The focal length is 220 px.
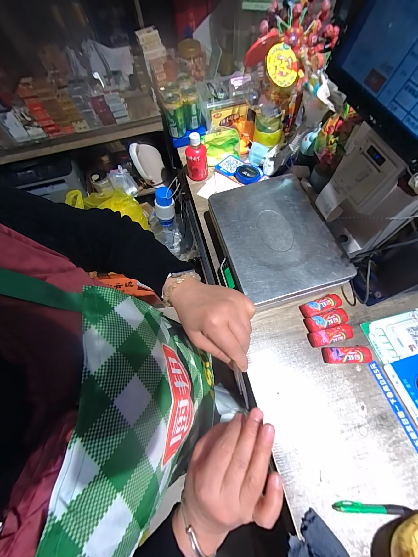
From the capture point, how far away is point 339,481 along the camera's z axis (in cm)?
41.3

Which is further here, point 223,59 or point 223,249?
point 223,59

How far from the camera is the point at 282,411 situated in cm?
45.8

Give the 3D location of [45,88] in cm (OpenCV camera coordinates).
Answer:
(-60.6, -70.4, 79.9)

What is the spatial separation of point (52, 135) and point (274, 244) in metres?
1.048

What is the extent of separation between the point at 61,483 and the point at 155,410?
0.083 m

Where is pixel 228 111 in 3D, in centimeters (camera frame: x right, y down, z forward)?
(7.1, -61.3, 79.2)

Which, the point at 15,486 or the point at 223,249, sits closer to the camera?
the point at 15,486

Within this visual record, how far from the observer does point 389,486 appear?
405mm

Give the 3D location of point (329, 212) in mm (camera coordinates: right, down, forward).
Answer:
(286, -156, 513)

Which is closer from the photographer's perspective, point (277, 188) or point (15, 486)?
point (15, 486)

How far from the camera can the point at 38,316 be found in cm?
17.4

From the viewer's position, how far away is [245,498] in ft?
0.663

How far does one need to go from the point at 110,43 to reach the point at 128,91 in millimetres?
258

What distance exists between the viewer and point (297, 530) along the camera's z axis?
38.6 centimetres

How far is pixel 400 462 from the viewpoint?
420mm

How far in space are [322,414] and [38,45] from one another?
155.6 centimetres

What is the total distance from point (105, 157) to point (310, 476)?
1534 millimetres

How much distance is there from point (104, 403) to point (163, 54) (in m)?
1.253

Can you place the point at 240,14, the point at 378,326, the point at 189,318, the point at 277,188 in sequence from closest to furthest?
the point at 189,318 < the point at 378,326 < the point at 277,188 < the point at 240,14

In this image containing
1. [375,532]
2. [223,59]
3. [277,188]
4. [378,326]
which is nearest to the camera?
[375,532]

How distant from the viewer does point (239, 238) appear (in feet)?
1.782

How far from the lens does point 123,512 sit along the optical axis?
6.57 inches
